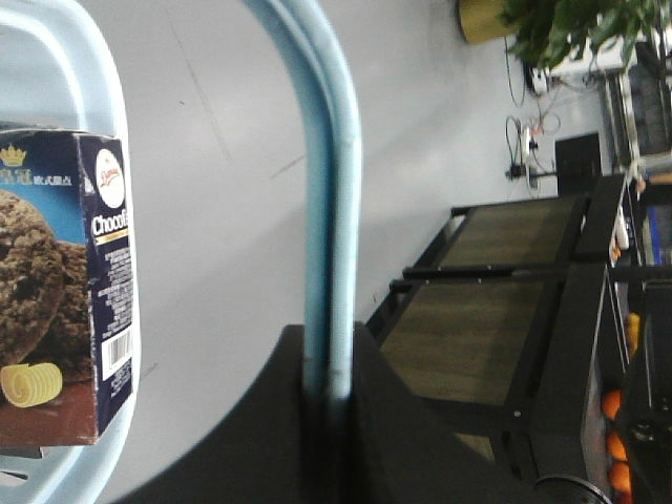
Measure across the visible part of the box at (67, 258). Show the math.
True size: about 11.6 cm
Endpoints: (67, 131), (67, 444)
Size in the image = 444 - 131 = 313 px
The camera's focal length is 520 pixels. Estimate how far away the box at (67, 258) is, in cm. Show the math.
Distance from the camera = focal length * true size / size in the image = 520 * 11.6 / 313 = 19.3 cm
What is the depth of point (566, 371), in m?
1.224
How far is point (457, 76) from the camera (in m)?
2.814
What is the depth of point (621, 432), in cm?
29.9
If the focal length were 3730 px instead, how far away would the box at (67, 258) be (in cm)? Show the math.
Distance from the camera = focal length * true size / size in the image = 3730 * 11.6 / 313 = 138.2 cm
